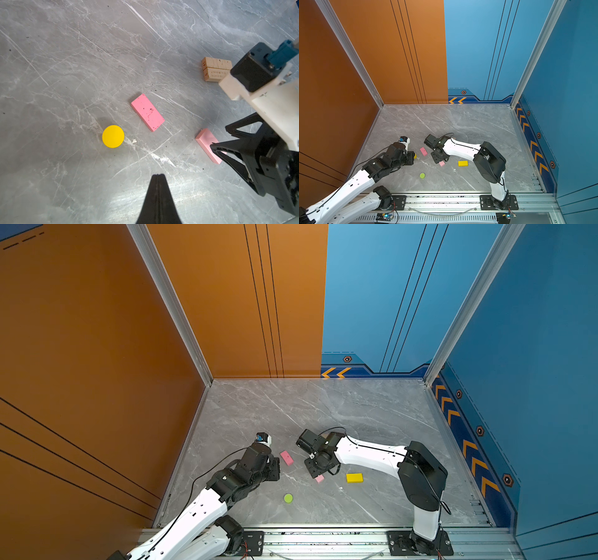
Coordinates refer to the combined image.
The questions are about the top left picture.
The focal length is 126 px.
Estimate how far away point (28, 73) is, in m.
0.19
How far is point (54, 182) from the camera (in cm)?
17.4
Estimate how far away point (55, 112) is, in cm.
19.2
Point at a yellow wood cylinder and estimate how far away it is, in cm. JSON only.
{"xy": [113, 136], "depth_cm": 18.0}
